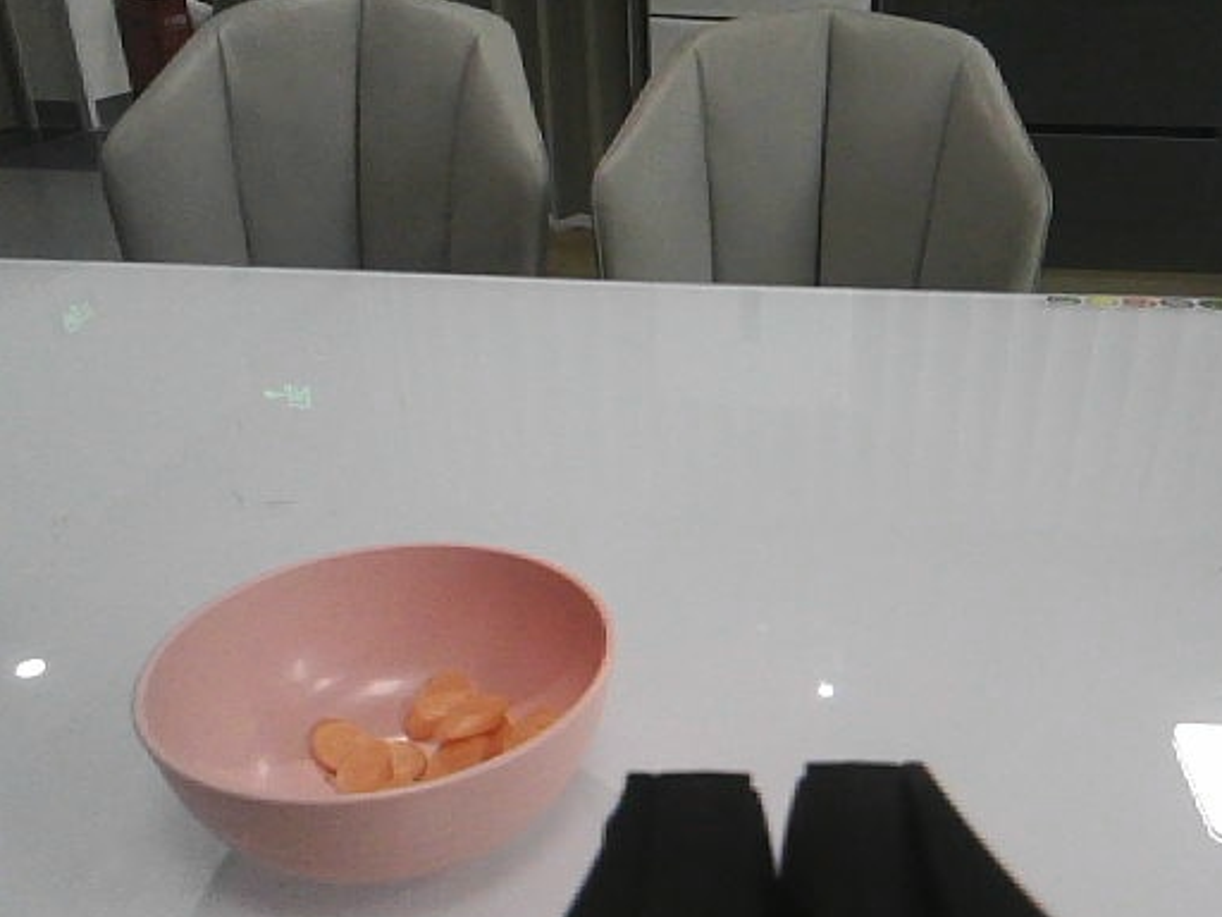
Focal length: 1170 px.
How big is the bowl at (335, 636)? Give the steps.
True span ≈ 12.5 cm
Edge pixels: (134, 712), (600, 712)
Span in pixels = 600 - 134 = 466 px
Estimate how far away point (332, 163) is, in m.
1.34
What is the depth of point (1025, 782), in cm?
39.5
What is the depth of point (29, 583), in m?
0.49
